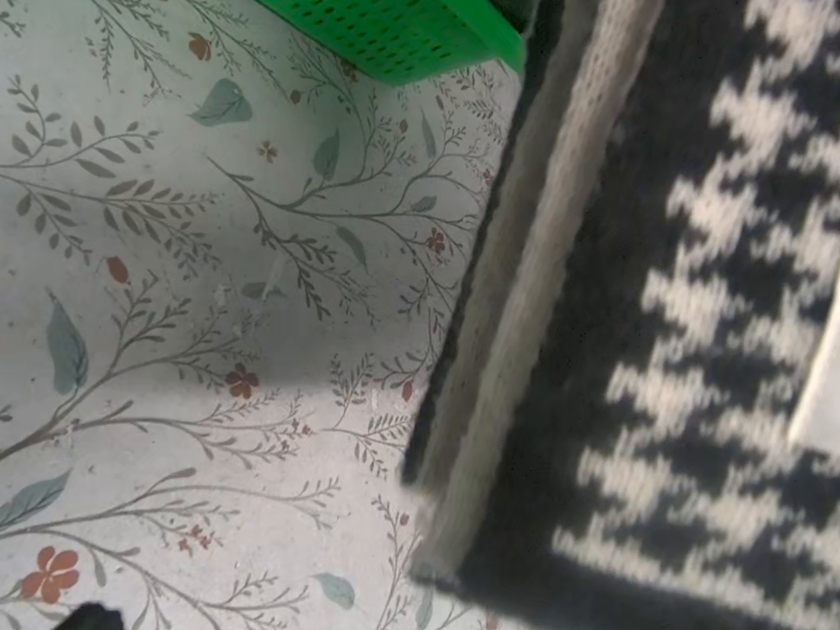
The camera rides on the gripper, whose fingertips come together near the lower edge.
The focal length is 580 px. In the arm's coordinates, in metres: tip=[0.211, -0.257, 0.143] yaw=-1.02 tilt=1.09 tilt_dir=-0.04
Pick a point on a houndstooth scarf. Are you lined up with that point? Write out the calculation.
Houndstooth scarf: pixel (831, 52)
Spot straight below the gripper: (78, 584)
Offset right in the picture ≈ 0.053 m
Offset up in the picture ≈ 0.098 m
Picture right, in the arm's axes = (cos(yaw), sin(yaw)) = (cos(-1.02), sin(-1.02)) = (0.523, -0.852)
Picture up, in the arm's axes = (-sin(yaw), cos(yaw)) = (0.852, 0.523)
Move = offset right × picture right + offset up × picture up = 0.053 × (0.523, -0.852) + 0.098 × (0.852, 0.523) = (0.111, 0.006) m
Goal = tip + move = (0.211, -0.257) + (0.111, 0.006) = (0.322, -0.251) m
Distance to move = √(0.111² + 0.006²) = 0.111 m
Lined up (within 0.02 m)? 0.111 ≥ 0.02, so no
